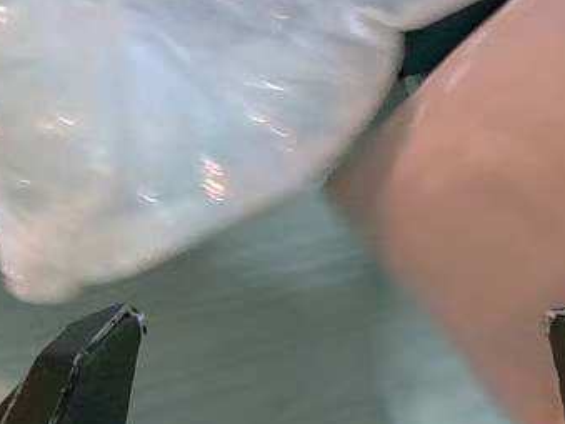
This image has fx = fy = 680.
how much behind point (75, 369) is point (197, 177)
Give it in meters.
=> 0.117
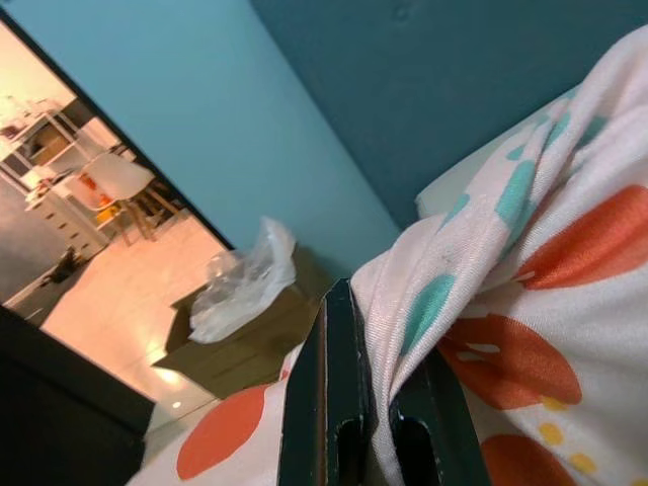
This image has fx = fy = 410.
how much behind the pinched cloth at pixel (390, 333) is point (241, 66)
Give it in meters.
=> 0.785
